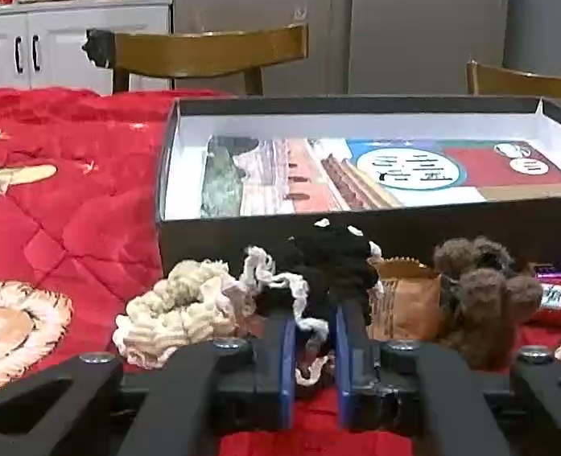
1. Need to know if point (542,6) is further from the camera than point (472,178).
Yes
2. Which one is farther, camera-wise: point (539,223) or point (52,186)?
Point (52,186)
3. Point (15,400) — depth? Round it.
8 cm
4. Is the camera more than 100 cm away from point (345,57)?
Yes
